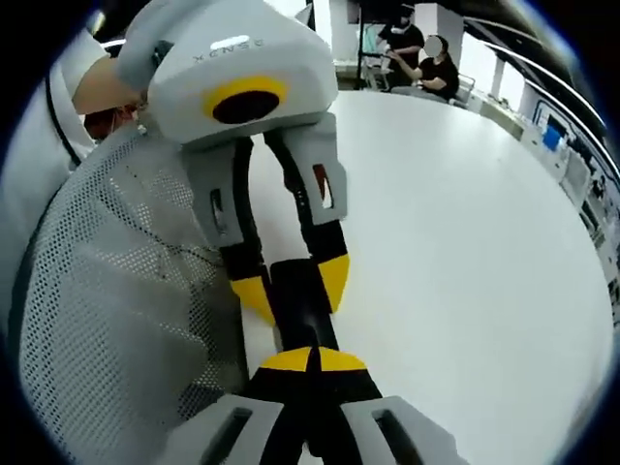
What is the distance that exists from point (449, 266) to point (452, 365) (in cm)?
9.7

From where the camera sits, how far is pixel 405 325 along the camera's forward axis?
0.14m

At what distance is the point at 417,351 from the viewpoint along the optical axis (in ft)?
0.43

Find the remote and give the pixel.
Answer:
(302, 310)

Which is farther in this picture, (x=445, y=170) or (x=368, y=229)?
(x=445, y=170)

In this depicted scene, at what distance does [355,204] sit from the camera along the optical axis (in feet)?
0.72

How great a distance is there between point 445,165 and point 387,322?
287 millimetres

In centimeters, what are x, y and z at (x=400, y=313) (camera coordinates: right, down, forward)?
(7.3, 5.3, 15.1)

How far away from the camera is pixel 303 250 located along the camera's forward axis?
19.0 centimetres

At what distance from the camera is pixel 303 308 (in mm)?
139

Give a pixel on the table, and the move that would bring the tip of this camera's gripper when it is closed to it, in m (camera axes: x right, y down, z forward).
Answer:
(465,252), offset (0.158, -0.051, 0.051)

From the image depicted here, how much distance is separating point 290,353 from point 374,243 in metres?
0.13

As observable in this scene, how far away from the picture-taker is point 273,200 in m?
0.23

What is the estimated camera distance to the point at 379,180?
0.24m

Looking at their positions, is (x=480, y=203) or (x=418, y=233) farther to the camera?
(x=480, y=203)

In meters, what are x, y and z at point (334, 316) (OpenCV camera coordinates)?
(0.018, 0.053, 0.154)

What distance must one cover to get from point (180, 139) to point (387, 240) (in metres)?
0.18

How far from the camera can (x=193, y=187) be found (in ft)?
0.32

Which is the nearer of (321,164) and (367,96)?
(321,164)
